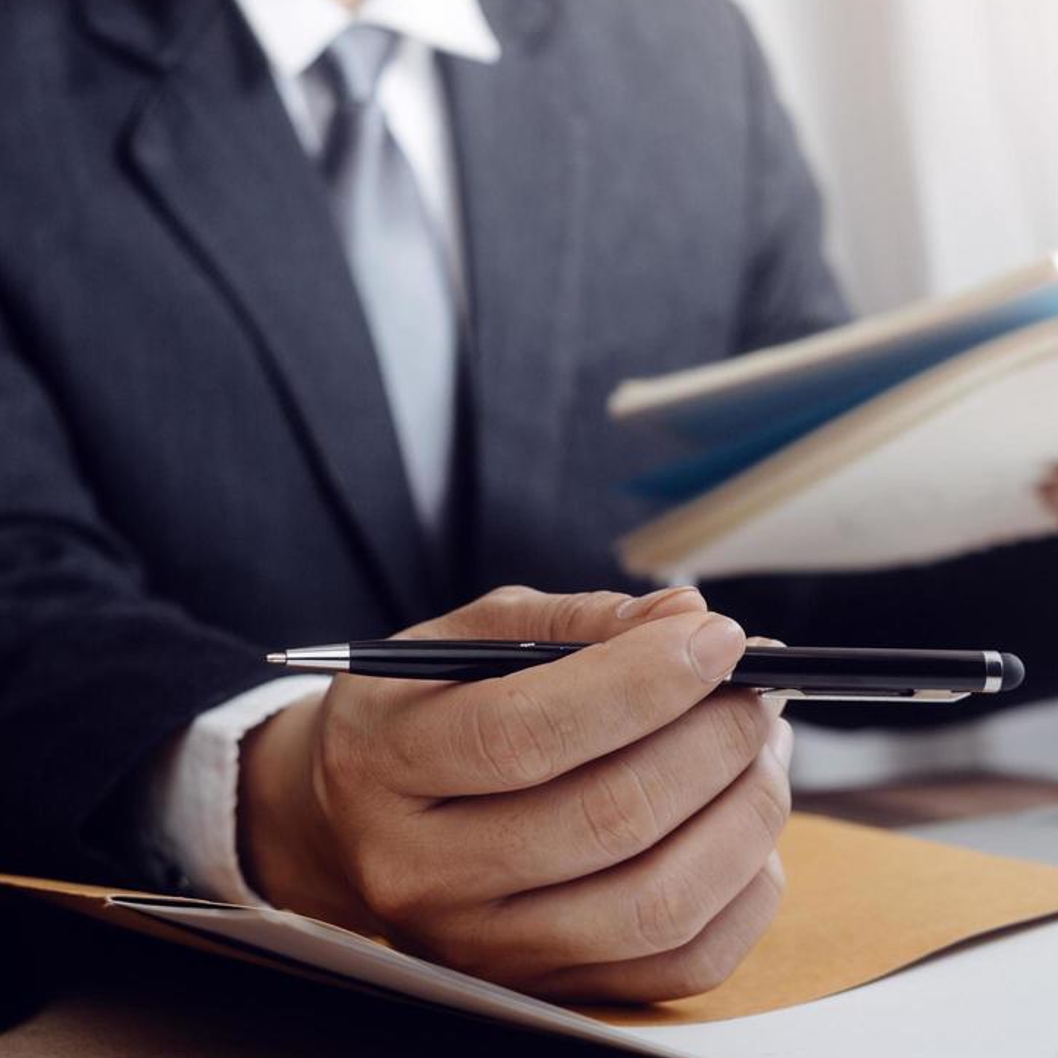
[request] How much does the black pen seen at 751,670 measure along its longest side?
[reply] 0.138 m
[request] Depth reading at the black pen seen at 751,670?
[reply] 0.482 m
